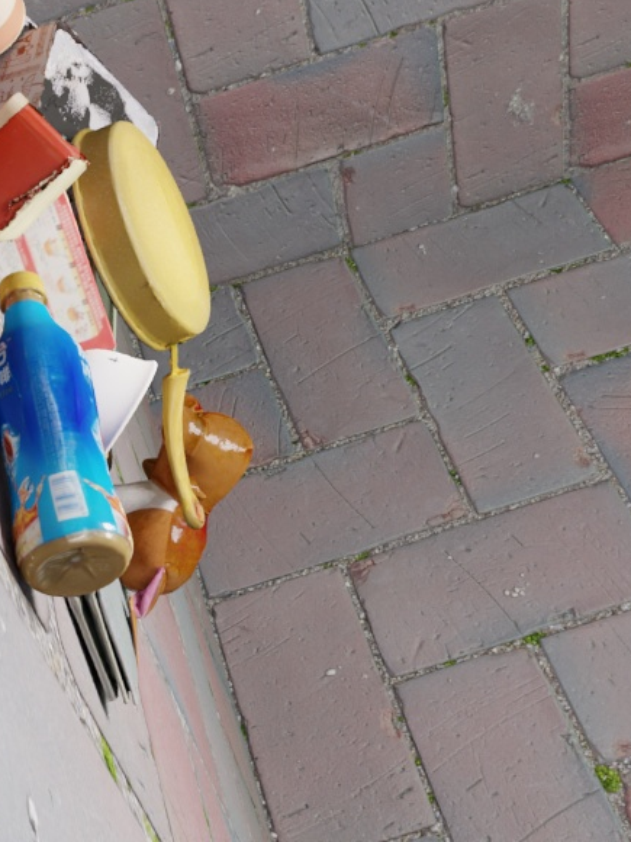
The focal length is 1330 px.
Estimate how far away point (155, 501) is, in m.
1.19
